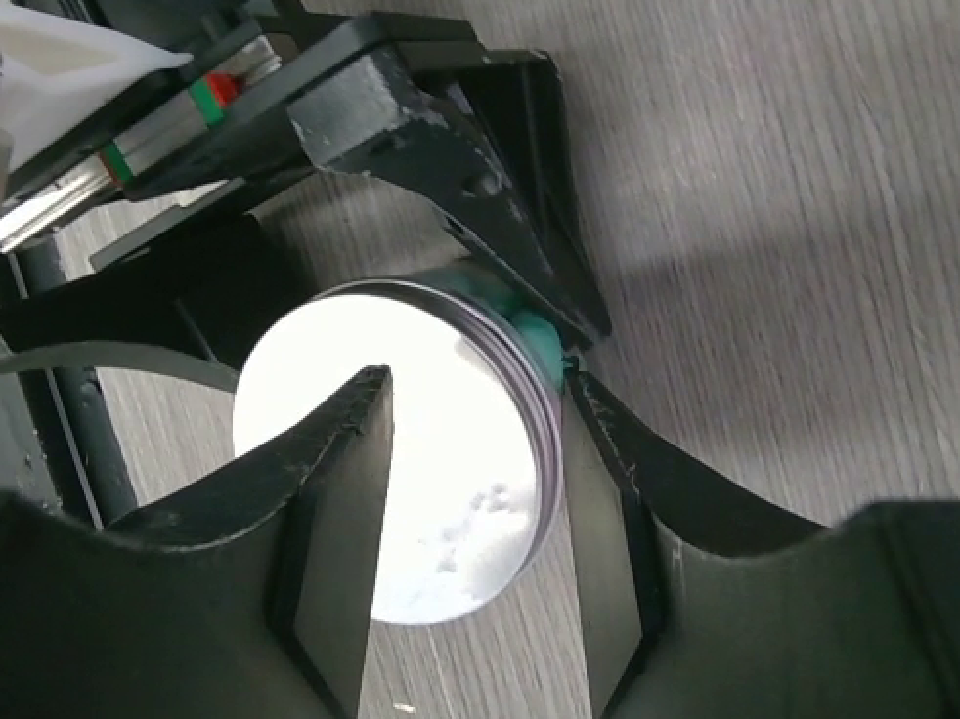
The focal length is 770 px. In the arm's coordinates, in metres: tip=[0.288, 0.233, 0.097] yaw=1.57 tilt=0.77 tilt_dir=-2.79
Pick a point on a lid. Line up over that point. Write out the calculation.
Lid: pixel (466, 485)
Where the gripper would land: (496, 374)
Error right in the picture ≈ -0.007 m
Error up in the picture ≈ -0.026 m
Picture right, in the arm's axes = (cos(yaw), sin(yaw)) = (cos(1.57), sin(1.57)) = (0.001, 1.000)
Picture up, in the arm's axes = (-sin(yaw), cos(yaw)) = (-1.000, 0.001)
Move = error right × picture right + error up × picture up = -0.007 × (0.001, 1.000) + (-0.026) × (-1.000, 0.001) = (0.026, -0.007) m
Target = tip + move = (0.288, 0.233) + (0.026, -0.007) = (0.314, 0.226) m
Length of the move = √(0.026² + (-0.007)²) = 0.027 m
Already lined up (within 0.02 m)? 0.027 ≥ 0.02, so no
